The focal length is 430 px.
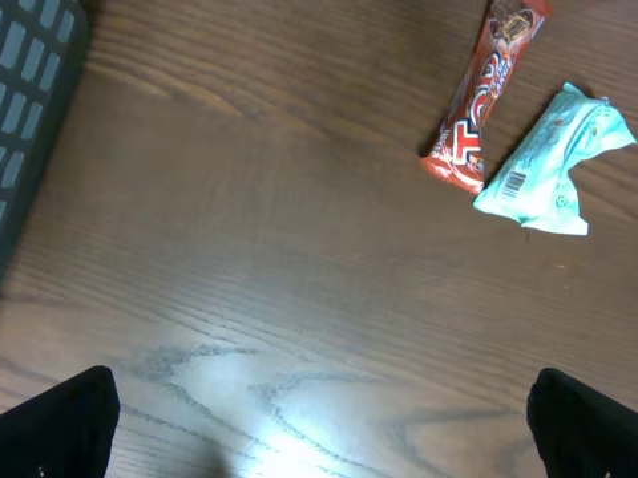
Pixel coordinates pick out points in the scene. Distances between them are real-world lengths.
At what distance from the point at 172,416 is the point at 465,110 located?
34.5 cm

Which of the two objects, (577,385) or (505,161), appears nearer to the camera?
(577,385)

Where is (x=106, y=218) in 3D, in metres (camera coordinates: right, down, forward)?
(-0.175, -0.017, 0.356)

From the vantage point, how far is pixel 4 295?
35.5cm

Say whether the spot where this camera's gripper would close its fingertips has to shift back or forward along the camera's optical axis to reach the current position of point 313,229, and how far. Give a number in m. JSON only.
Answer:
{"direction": "forward", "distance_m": 0.265}

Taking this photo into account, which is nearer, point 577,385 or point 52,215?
point 577,385

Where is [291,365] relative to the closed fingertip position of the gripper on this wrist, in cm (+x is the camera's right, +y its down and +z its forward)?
(-2.3, 7.2, 26.5)

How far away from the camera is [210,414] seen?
35.9 cm

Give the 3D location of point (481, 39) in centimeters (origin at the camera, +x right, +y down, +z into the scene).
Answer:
(13.4, -16.5, 35.2)

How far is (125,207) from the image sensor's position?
35.7 cm

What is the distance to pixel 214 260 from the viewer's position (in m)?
0.359

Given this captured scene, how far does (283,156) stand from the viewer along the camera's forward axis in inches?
14.15

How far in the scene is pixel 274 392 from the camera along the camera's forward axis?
360 mm

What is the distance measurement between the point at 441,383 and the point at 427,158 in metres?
0.188

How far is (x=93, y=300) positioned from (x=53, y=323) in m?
0.038

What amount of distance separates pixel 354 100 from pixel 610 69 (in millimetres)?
224

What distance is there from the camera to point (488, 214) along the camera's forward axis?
363mm

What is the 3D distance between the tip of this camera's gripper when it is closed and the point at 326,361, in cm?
27.4

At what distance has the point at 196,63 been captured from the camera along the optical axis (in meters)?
0.358

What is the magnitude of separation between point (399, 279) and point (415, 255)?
0.079ft

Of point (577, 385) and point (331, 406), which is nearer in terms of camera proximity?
point (577, 385)

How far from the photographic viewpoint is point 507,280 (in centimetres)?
36.3

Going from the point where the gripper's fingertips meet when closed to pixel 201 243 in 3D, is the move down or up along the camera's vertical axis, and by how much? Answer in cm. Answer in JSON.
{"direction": "up", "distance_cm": 3.0}

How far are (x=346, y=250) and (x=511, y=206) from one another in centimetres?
13.6

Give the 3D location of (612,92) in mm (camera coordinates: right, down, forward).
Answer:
(252, -126, 365)
